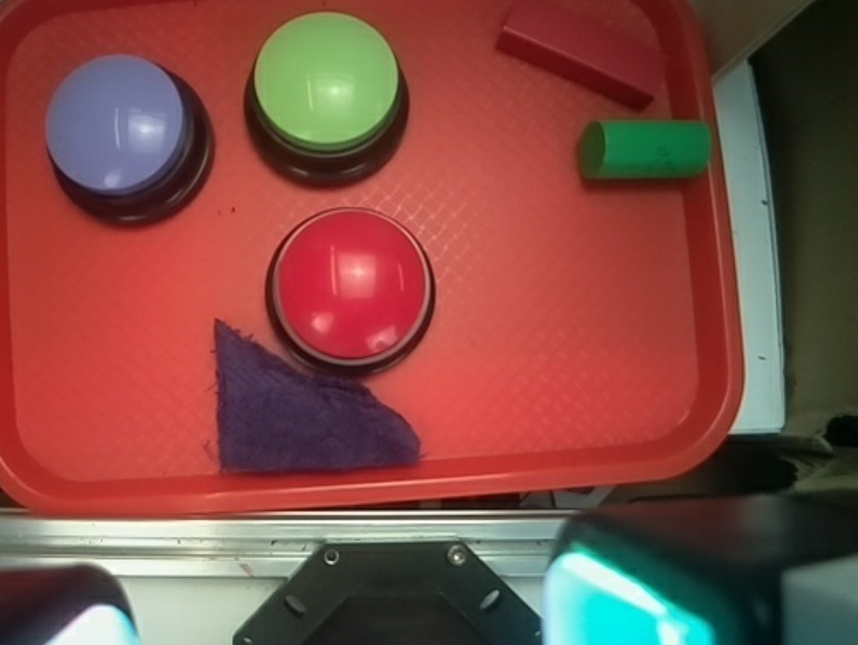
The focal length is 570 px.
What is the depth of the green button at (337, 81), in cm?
28.5
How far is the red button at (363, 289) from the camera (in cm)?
28.5
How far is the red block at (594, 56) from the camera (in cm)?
31.6
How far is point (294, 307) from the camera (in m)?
0.28
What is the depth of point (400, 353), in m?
0.29
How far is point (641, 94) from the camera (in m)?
0.30
